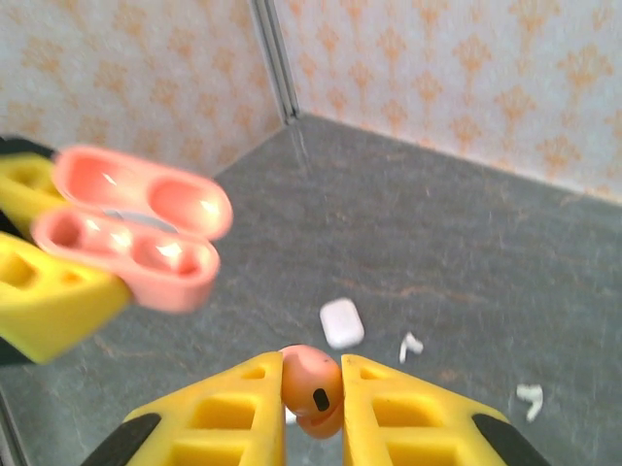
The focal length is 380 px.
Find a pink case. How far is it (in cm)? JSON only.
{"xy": [169, 269], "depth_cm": 13.7}
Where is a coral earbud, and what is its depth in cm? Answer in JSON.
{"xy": [312, 385], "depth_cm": 8.4}
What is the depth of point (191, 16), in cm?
67.9
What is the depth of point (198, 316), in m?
0.513
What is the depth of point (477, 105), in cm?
59.0
